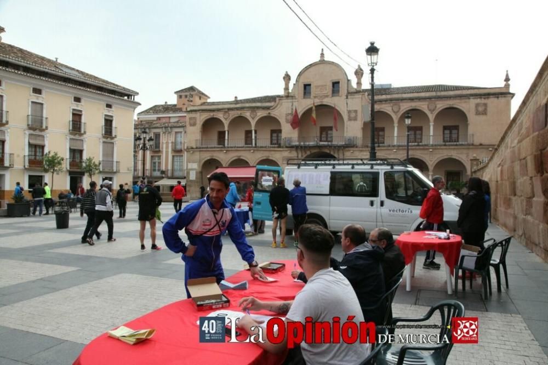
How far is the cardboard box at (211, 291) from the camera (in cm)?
254.5
